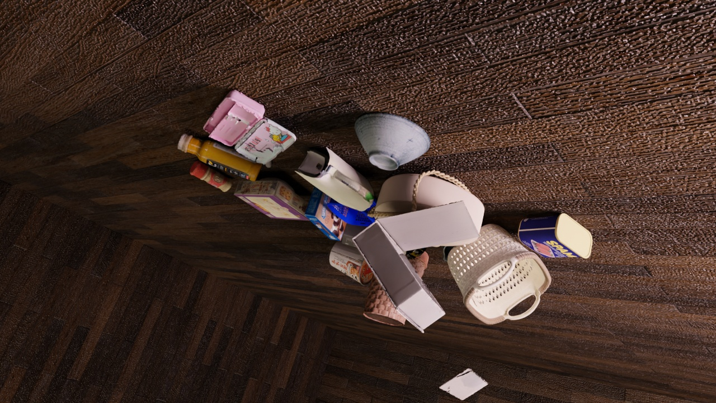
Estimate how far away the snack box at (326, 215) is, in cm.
124.8
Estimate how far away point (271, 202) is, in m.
1.257
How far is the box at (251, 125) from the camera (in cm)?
101.4
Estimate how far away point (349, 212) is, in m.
1.156
